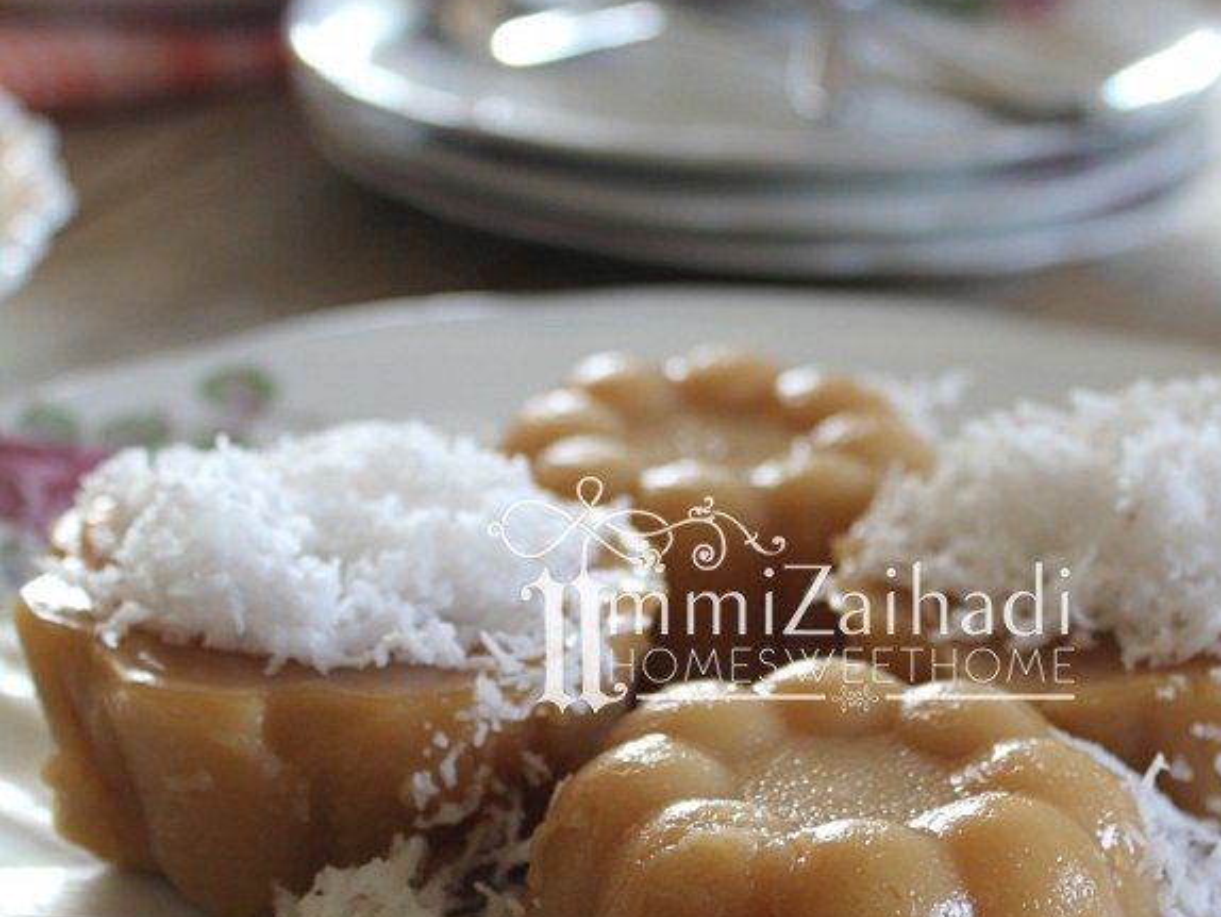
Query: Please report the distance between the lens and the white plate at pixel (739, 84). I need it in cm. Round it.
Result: The camera is 73 cm from the white plate at pixel (739, 84).
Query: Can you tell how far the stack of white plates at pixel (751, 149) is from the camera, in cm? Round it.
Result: Looks like 68 cm.
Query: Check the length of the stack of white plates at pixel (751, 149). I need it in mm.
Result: My estimate is 155 mm.
